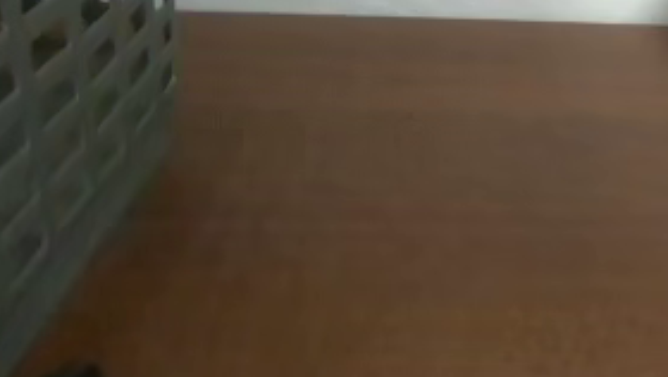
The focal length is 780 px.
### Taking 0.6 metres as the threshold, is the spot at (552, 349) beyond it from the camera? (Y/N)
N

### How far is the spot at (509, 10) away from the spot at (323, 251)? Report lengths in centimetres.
32.9

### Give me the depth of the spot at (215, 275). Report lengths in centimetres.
38.3

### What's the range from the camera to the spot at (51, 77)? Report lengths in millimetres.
317

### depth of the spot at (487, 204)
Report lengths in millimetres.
411

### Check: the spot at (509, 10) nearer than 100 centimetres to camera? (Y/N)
Y

